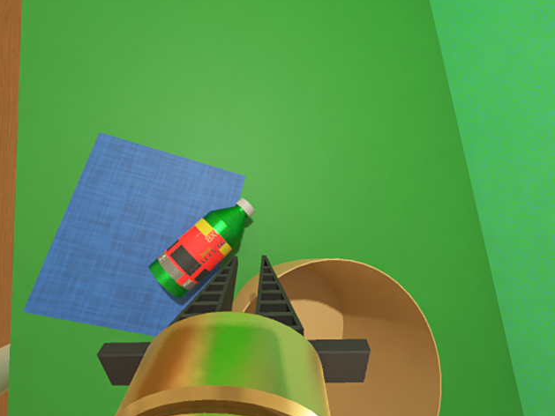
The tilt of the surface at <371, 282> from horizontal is 87°.
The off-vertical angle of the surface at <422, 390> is 1°.
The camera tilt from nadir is 16°.
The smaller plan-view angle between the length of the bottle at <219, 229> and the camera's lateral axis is 45°.
